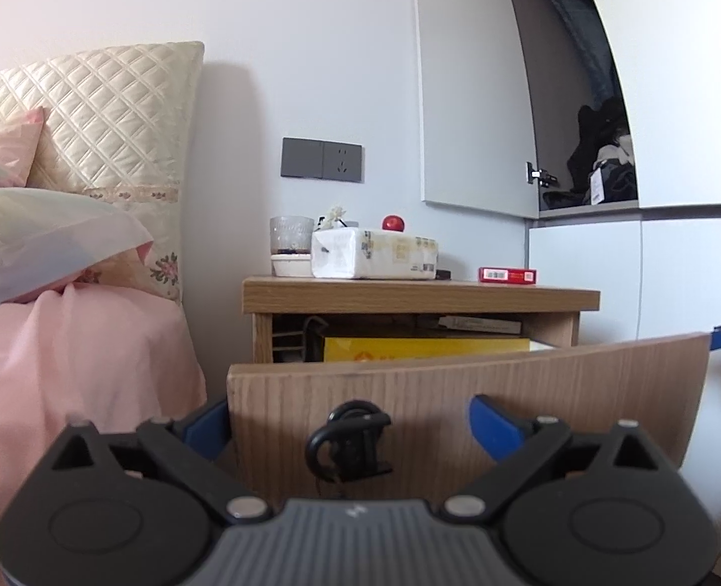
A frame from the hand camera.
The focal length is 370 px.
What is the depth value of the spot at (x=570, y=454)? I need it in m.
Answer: 0.081 metres.
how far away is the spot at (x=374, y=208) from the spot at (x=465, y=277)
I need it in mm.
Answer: 277 millimetres.
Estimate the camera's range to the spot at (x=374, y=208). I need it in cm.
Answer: 78.2 centimetres.
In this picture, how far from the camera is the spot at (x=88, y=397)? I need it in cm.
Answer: 15.5 centimetres.
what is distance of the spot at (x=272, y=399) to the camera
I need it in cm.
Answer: 12.1 centimetres.
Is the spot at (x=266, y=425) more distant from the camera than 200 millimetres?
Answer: No.
